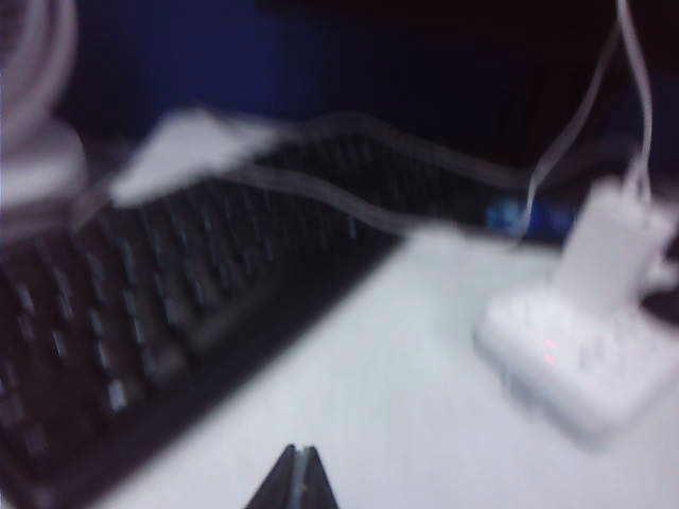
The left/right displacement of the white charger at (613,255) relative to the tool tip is 0.161 meters to the right.
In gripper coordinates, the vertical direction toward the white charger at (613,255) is down.
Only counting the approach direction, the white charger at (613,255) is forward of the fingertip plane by 0.182 meters.
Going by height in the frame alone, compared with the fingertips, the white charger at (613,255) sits higher.
